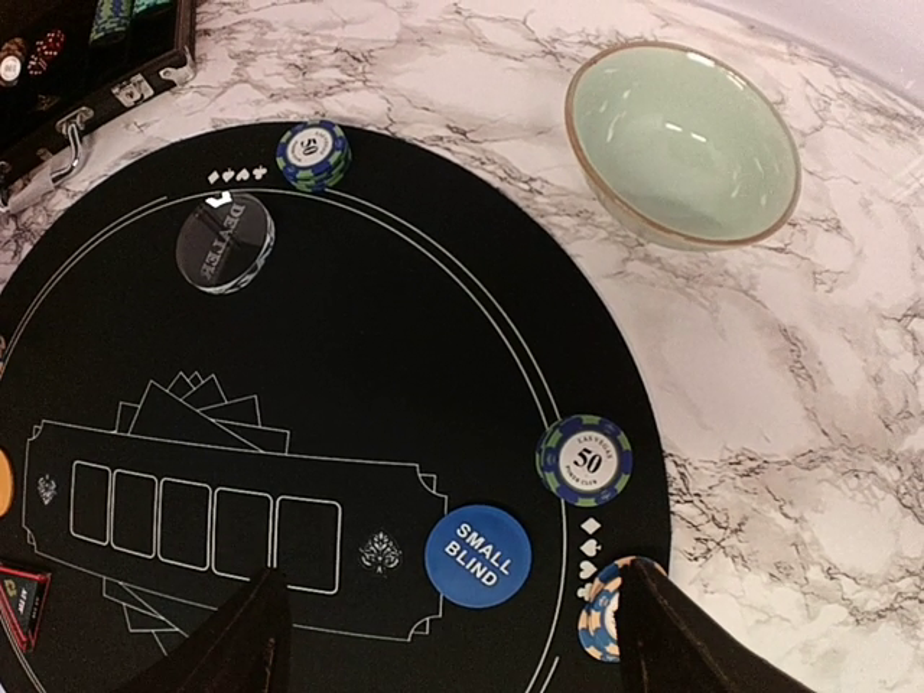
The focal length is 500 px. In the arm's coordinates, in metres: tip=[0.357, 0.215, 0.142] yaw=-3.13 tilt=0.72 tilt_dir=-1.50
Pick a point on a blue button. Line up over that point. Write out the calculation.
Blue button: at (480, 552)
Going straight down, the gripper lands at: (466, 531)
Error right in the picture ≈ 0.006 m
Error up in the picture ≈ -0.010 m
Picture right, in the arm's axes = (cos(yaw), sin(yaw)) = (cos(-3.13), sin(-3.13)) = (-1.000, -0.012)
Picture up, in the arm's axes = (-sin(yaw), cos(yaw)) = (0.012, -1.000)
Move = error right * picture right + error up * picture up = 0.006 * (-1.000, -0.012) + (-0.010) * (0.012, -1.000) = (-0.006, 0.010) m
Goal = tip + move = (0.357, 0.215) + (-0.006, 0.010) = (0.351, 0.225) m
Length of the move = sqrt((-0.006)^2 + 0.010^2) = 0.012 m
Lined up before the move (within 0.02 m)? 0.012 < 0.02, so yes
